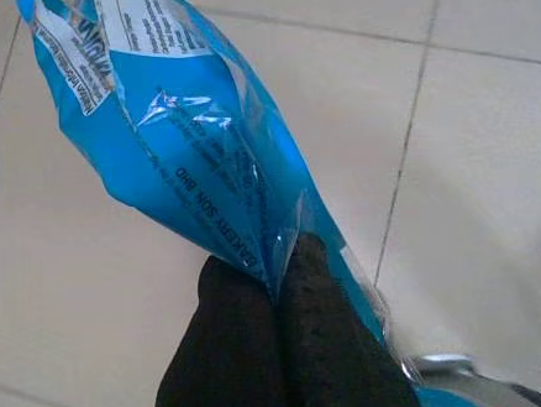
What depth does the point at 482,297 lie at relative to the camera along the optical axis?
0.58 metres

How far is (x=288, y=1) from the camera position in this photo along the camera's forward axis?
2.121 feet

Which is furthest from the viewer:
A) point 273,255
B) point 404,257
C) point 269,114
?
point 404,257

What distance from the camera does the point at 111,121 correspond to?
0.324 feet

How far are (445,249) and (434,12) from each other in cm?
28.2

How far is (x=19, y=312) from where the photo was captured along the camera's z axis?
0.62 meters

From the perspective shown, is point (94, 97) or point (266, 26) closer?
point (94, 97)

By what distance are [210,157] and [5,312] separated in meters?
0.64

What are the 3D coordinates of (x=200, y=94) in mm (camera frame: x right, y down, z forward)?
(-14, -22, 104)

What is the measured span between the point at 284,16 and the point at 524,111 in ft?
0.99

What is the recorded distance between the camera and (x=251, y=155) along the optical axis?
9.7 cm

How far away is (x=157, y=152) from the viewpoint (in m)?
0.09

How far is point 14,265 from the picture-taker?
0.63 m

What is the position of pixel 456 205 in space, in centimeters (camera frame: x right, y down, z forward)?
(21.0, 0.3, 59.9)

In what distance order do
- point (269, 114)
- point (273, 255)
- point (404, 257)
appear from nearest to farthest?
point (273, 255) < point (269, 114) < point (404, 257)

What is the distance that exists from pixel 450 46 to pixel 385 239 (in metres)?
0.24

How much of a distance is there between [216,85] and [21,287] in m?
0.62

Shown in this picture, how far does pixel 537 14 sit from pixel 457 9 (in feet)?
0.29

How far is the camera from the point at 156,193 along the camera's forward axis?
0.291 ft

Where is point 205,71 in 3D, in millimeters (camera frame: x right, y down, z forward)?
(-14, -28, 109)

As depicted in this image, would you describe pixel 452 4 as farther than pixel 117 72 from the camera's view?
Yes

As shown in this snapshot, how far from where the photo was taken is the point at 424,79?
0.62m

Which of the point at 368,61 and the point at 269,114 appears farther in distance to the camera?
the point at 368,61
